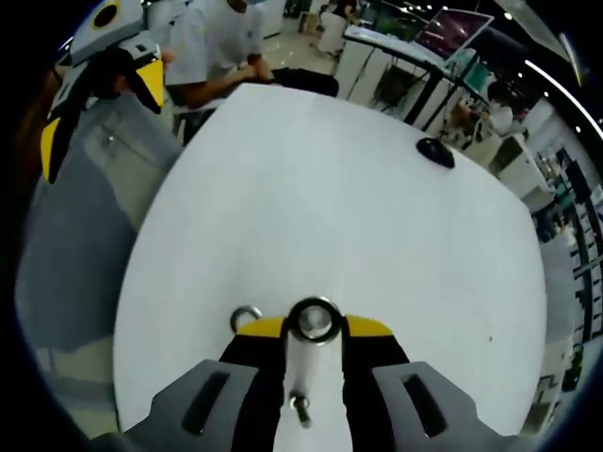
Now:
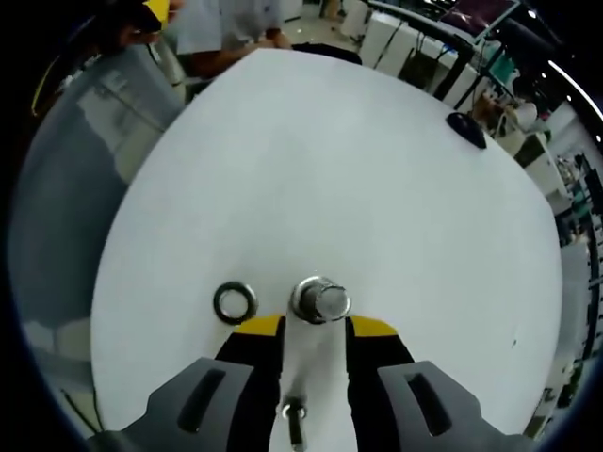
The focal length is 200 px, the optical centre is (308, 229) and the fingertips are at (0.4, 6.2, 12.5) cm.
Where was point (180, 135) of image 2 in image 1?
[182, 177]
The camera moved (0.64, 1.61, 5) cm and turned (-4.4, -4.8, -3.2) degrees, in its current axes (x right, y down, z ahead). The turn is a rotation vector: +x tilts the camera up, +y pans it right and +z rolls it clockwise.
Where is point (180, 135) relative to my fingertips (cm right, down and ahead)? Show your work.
In image 1: (182, 177)
Lens distortion: too large to triangulate
Depth by eye ≈ 19.1 cm
Right of the camera ≈ -16.0 cm
Down from the camera ≈ -11.8 cm
From the fingertips = (right, down, depth) - fingertips = (-16.0, -11.8, 19.1) - (0.4, 6.2, 12.5) = (-16.4, -18.0, 6.6) cm
Between the fingers? no
